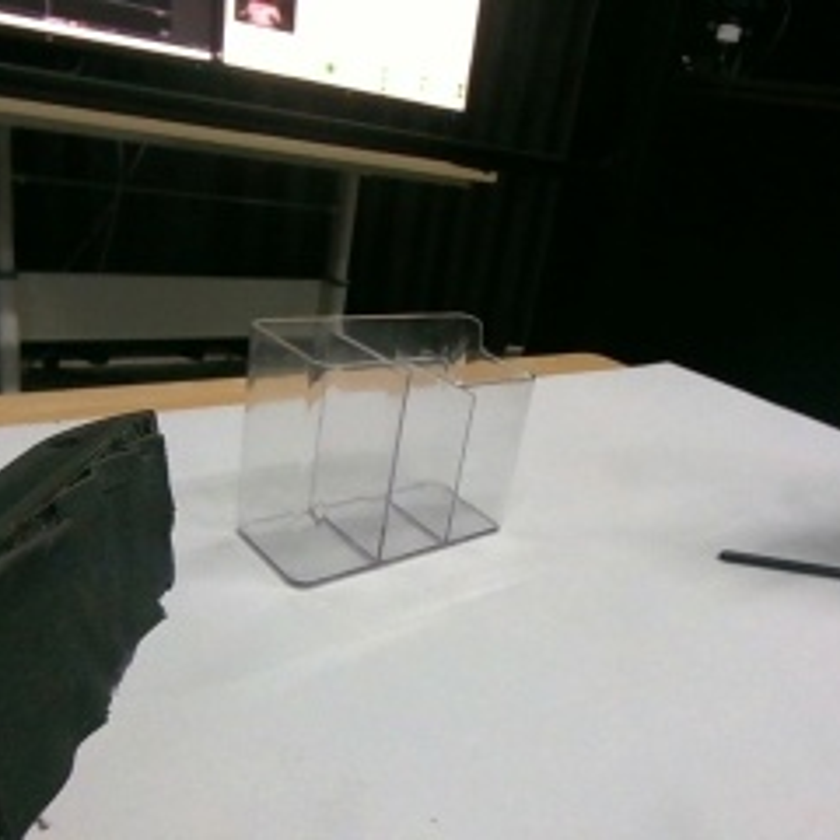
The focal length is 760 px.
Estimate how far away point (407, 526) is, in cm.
35.2
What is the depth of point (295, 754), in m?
0.24
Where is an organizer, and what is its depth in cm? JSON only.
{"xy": [372, 449], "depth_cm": 32.0}
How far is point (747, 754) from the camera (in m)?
0.28
